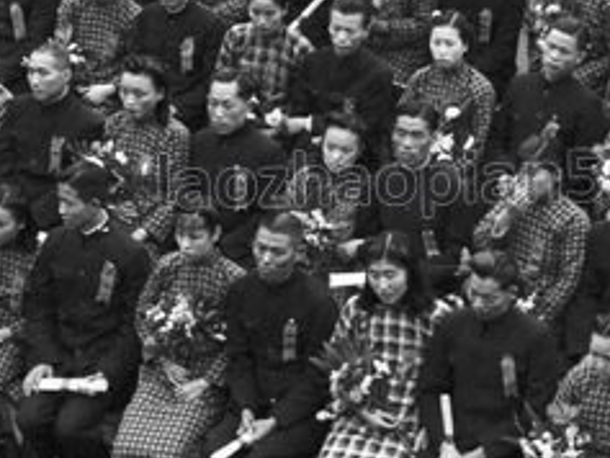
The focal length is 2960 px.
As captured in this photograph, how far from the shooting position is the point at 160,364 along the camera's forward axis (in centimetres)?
1467

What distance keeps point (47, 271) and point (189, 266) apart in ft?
2.52

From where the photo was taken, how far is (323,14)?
686 inches

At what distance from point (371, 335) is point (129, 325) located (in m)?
1.40

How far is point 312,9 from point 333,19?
3.35 ft

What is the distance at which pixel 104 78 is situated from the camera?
56.6 feet

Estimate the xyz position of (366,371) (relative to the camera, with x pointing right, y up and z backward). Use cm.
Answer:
(29, -68, -1411)

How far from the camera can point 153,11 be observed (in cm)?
1705

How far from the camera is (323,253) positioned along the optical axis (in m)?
15.2

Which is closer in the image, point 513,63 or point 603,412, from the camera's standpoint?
point 603,412

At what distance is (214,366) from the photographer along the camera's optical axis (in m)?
14.6

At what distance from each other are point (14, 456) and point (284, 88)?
276 centimetres

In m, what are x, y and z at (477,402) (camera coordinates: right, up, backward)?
(0.81, -0.82, -13.89)

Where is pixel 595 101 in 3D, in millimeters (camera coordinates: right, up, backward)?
(1556, 682, -15782)

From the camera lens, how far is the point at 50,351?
15.0m

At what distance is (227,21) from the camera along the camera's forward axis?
683 inches

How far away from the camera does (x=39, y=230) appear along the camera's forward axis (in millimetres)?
16369

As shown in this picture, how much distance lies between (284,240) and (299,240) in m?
0.18

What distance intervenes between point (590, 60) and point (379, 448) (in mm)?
3361
